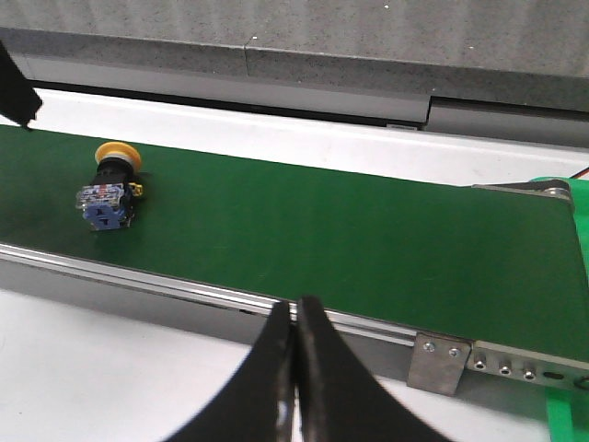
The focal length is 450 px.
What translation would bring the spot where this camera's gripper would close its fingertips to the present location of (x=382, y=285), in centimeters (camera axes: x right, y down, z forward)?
(6.1, 2.2, 20.4)

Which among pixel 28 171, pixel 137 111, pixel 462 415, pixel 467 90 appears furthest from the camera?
pixel 137 111

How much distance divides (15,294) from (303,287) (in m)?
0.279

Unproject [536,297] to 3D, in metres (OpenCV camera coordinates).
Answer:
(0.165, 0.059, 0.308)

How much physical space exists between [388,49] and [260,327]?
357 millimetres

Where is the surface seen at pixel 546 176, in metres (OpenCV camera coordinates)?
(0.281, -0.037, 0.504)

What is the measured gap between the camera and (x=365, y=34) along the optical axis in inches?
22.21

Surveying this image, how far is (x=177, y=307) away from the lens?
1.244ft

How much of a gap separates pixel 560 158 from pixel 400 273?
1.053 feet

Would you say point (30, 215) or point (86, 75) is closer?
point (30, 215)

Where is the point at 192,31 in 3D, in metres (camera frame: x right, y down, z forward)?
(-0.129, -0.233, 0.595)

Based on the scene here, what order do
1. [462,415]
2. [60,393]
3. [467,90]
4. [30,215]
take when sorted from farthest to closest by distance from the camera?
[467,90]
[30,215]
[60,393]
[462,415]

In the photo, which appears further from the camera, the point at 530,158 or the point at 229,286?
the point at 530,158

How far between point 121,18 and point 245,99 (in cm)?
20.8

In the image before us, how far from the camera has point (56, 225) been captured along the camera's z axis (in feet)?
1.246

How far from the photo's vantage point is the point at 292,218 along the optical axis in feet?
1.224

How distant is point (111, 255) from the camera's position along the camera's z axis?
353mm

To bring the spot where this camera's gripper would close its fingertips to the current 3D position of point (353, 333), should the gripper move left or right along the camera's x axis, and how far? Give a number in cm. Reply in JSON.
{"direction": "right", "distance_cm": 4.0}

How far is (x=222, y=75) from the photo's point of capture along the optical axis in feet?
1.915

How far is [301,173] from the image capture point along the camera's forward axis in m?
0.414

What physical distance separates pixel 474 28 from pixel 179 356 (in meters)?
0.505

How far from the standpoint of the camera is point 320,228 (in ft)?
1.195

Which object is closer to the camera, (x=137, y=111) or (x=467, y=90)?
(x=467, y=90)

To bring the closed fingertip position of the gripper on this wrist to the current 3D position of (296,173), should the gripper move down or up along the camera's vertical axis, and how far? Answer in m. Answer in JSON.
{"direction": "up", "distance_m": 0.066}

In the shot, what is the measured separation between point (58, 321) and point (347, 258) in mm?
257

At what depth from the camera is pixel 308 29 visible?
579 millimetres

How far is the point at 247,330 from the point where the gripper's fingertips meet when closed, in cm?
25.6
